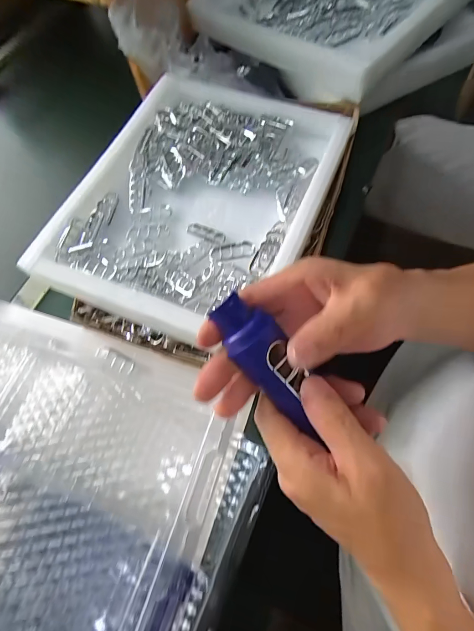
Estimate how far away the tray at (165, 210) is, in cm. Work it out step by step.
Opposite edges: (232, 89), (133, 322)
Actual size ≈ 31.0 cm
Size in the image = √((232 − 133)² + (322 − 89)²) = 253 px
Focal length ≈ 340 px
Depth = focal length × actual size ÷ size in the image = 340 × 31.0 ÷ 253 = 41.7 cm
